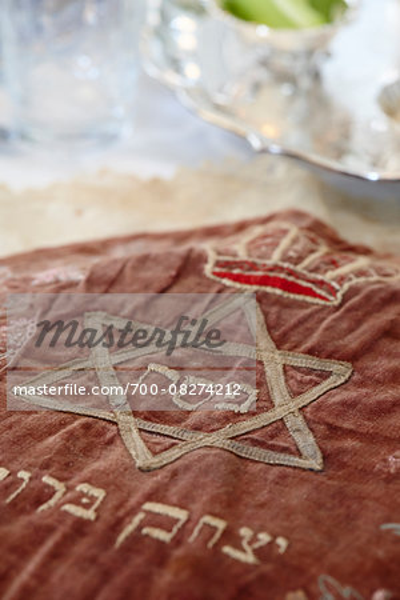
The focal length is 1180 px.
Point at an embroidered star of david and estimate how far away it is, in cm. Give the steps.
Pixel: (224, 434)
Endpoints: (19, 396), (339, 386)
Apparent size = √((339 − 19)² + (396 − 386)²) = 320 px
Physical size ≈ 15.0 cm
Depth = focal length × physical size / apparent size = 1180 × 15.0 / 320 = 55.3 cm
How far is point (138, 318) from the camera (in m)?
0.611
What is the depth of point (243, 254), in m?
0.654
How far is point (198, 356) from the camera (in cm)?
58.8
